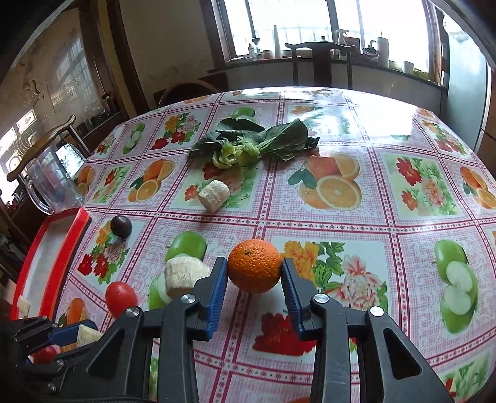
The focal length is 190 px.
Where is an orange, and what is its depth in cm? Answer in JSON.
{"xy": [254, 262], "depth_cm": 10.9}
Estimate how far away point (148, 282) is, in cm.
14.9
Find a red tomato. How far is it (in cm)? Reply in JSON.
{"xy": [121, 297], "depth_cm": 11.4}
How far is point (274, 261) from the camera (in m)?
0.11
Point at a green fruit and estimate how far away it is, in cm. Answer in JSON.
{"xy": [188, 242], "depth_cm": 17.3}
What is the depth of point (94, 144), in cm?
93.8
